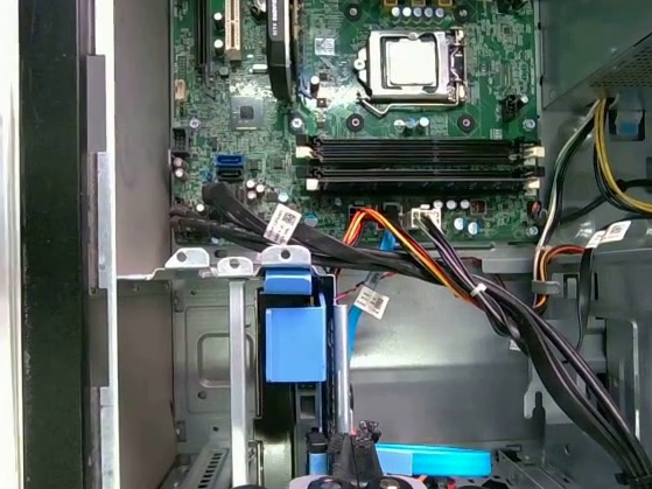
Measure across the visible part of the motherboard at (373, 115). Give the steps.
Physical span ≈ 24.4 cm
Edges: (173, 115), (537, 115)
Apparent span = 537 - 173 = 364 px
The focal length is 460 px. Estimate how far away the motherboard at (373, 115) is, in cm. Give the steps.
Depth = focal length * physical span / apparent span = 460 * 24.4 / 364 = 30.8 cm
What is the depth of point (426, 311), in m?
0.324
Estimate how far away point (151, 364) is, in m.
0.257
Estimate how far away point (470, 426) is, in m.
0.324
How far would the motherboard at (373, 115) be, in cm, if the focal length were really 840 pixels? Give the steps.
Depth = focal length * physical span / apparent span = 840 * 24.4 / 364 = 56.3 cm
